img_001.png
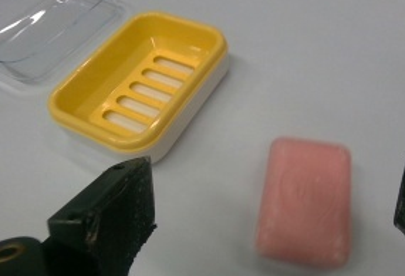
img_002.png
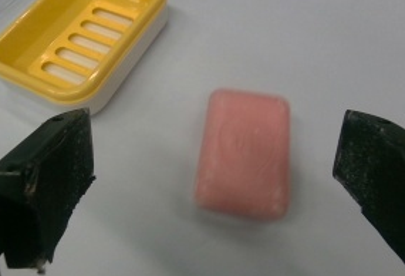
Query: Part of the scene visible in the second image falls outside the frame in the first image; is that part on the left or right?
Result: right
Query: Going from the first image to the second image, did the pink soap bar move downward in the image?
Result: no
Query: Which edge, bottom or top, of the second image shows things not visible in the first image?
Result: bottom
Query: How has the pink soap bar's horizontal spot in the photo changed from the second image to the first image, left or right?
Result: right
